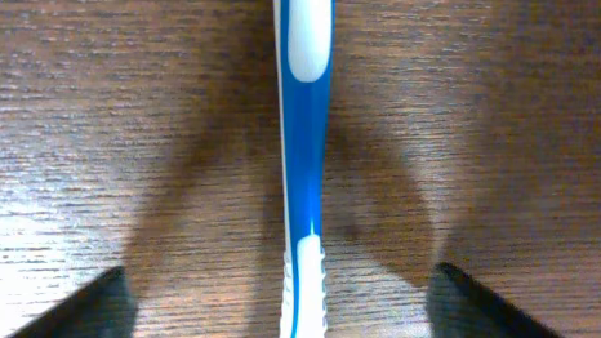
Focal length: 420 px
* **end-effector offset to the blue-and-white toothbrush at 297,49:** 0cm right, 5cm up, 0cm back.
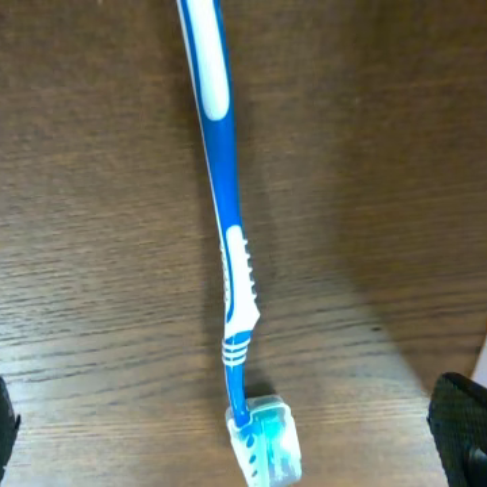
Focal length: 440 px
* **end-effector offset to the blue-and-white toothbrush at 260,421:** 1cm right, 5cm down, 4cm forward.
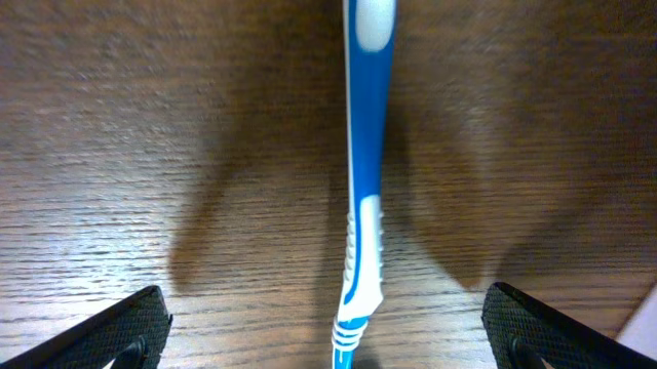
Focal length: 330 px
* **end-effector offset to the blue-and-white toothbrush at 368,86:** 1cm right, 6cm up, 0cm back.
